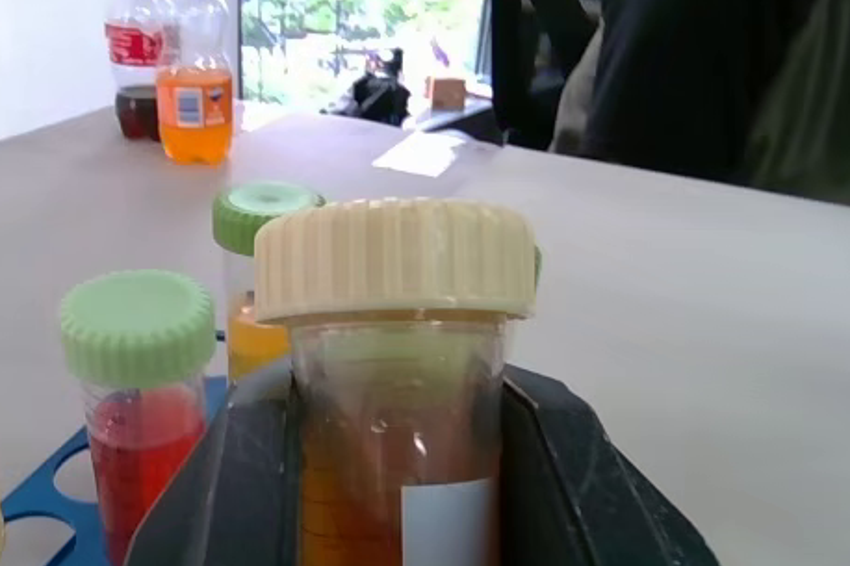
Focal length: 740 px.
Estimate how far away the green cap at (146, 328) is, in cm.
16.1
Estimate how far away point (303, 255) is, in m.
0.08
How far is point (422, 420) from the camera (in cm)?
7.8
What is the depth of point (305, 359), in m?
0.08
